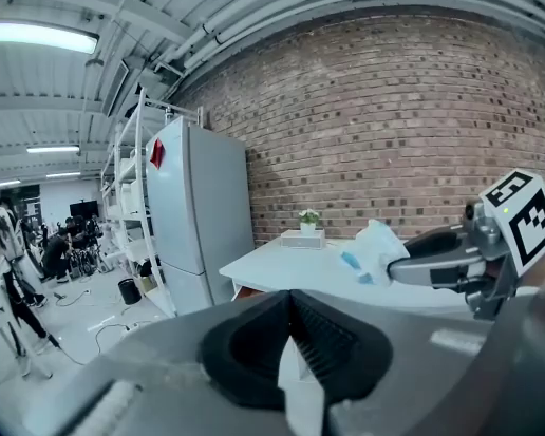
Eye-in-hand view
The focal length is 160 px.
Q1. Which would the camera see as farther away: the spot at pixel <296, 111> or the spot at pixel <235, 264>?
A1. the spot at pixel <296, 111>

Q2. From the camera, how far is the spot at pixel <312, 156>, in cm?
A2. 96.7 cm

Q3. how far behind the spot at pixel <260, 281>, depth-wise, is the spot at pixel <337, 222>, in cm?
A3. 35.9 cm

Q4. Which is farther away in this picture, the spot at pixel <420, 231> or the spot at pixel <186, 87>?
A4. the spot at pixel <186, 87>

